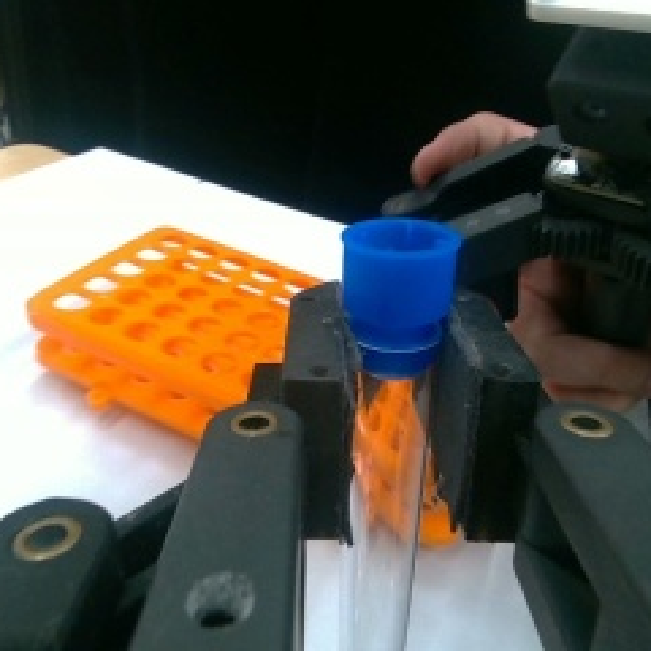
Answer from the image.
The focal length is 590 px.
the blue cap at (400, 278) width estimate: 1.7cm.
true length of the blue cap at (400, 278): 2.7cm.
depth of the blue cap at (400, 278): 8.9cm.
